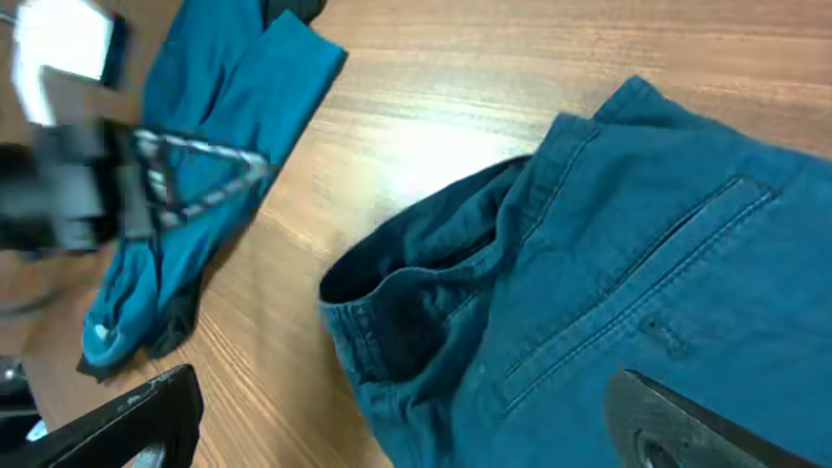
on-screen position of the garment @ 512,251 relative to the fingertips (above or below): Above.
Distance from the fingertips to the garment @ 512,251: 0.159 metres.
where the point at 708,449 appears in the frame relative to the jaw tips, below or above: Below.
